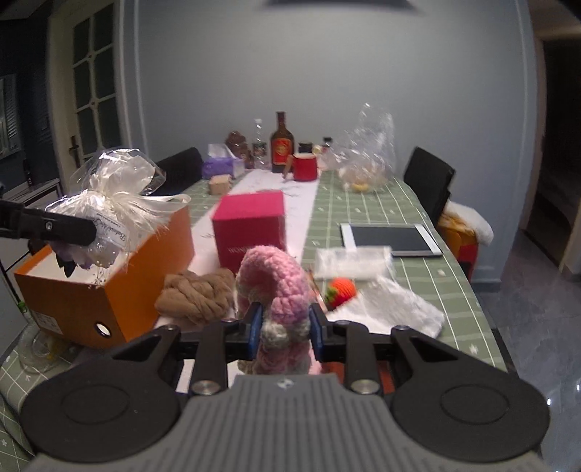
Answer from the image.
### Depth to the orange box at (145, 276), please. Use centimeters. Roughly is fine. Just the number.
35

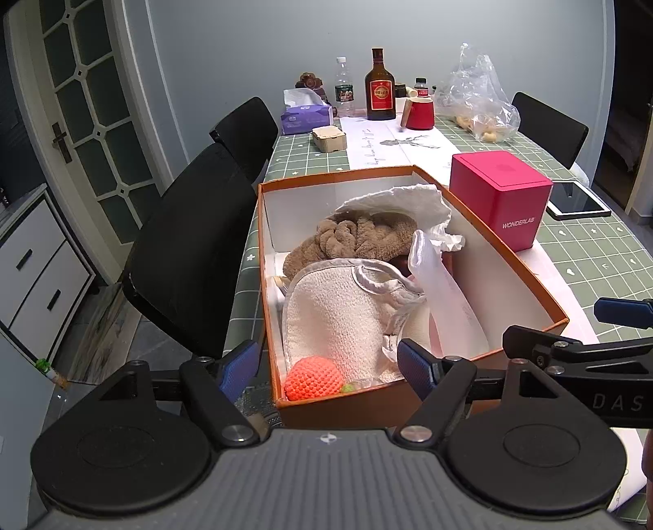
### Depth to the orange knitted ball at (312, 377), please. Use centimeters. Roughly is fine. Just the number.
20

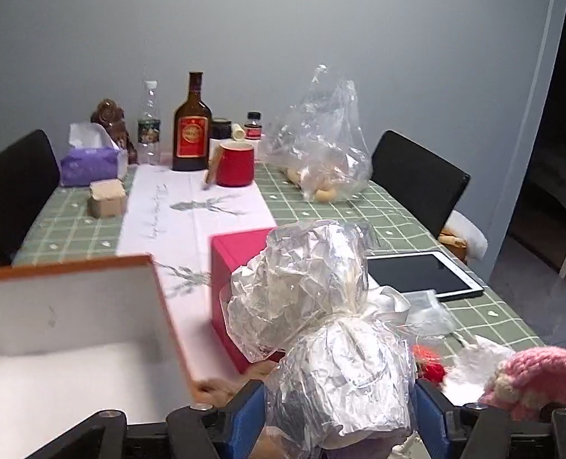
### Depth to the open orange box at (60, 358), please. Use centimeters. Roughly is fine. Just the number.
43

